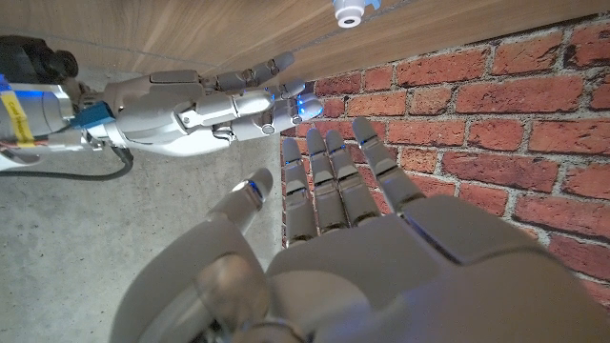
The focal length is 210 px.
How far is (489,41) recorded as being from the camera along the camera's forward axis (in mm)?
440

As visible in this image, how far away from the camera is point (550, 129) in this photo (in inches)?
15.58

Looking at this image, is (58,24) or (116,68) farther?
(116,68)

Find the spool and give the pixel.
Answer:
(349, 11)

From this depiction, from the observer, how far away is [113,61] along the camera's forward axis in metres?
0.565

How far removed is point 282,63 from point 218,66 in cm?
46.1

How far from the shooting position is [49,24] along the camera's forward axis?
1.181 ft

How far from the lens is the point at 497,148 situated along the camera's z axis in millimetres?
452

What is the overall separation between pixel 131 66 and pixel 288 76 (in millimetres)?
468

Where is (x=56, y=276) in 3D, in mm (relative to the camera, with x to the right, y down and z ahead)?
(-743, 280, 647)

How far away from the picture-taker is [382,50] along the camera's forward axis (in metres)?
0.499

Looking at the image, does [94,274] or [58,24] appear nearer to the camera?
[58,24]

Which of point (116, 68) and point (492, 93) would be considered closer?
point (492, 93)

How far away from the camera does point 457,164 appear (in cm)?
50.8

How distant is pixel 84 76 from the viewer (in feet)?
2.029

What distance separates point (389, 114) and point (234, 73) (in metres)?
0.492

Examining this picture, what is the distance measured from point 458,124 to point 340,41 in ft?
1.065

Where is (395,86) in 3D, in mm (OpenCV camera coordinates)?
(262, -230, 585)
